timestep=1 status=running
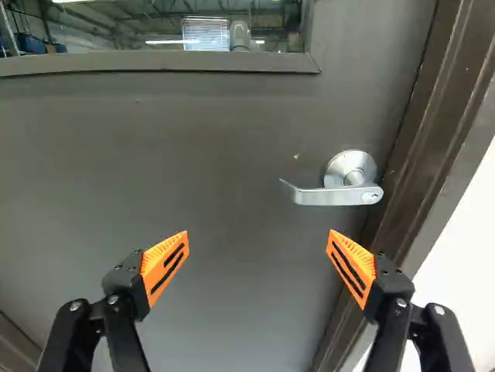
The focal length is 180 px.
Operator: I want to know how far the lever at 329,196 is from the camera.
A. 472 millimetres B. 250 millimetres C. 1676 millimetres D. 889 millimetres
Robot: B. 250 millimetres
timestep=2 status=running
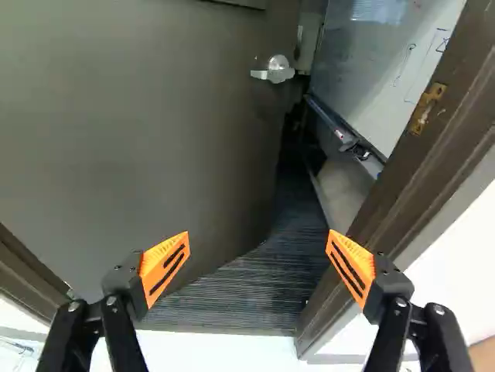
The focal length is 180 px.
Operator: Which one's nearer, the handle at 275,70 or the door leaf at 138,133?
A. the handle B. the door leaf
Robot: B. the door leaf
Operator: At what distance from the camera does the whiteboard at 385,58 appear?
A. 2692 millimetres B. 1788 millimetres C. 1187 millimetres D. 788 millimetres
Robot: D. 788 millimetres
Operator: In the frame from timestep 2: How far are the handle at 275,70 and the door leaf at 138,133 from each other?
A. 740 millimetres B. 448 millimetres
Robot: B. 448 millimetres
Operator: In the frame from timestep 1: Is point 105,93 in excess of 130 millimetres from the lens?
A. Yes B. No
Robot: A. Yes
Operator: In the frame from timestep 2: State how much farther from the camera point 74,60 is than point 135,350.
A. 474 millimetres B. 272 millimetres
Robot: B. 272 millimetres
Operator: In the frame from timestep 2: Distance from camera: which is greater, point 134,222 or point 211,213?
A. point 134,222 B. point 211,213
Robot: B. point 211,213
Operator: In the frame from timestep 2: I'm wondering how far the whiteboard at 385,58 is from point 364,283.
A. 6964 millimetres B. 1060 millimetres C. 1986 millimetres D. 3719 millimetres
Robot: B. 1060 millimetres
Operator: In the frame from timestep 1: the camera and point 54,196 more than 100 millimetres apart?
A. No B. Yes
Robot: B. Yes
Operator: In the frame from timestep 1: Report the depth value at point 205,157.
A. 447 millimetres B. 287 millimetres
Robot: B. 287 millimetres
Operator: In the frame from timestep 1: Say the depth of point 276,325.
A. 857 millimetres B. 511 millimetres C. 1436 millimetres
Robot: B. 511 millimetres
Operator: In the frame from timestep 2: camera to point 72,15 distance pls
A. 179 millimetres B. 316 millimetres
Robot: B. 316 millimetres
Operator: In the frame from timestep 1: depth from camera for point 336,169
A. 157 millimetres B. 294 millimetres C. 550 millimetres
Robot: B. 294 millimetres
